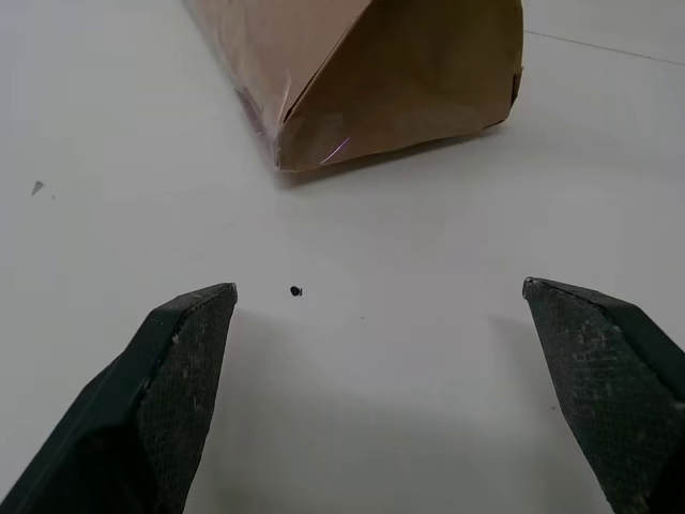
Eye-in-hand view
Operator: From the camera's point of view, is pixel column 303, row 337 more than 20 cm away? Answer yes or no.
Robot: no
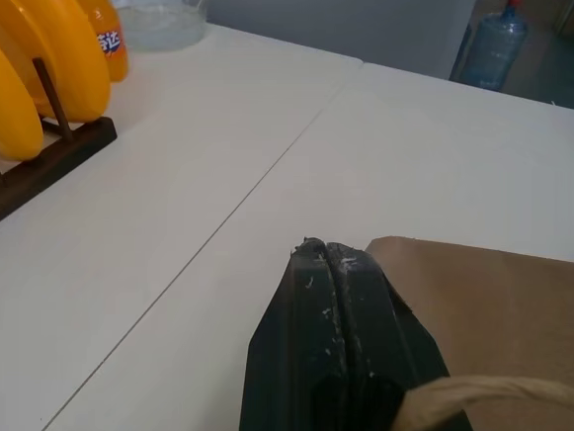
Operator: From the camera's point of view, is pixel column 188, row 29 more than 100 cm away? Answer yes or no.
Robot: no
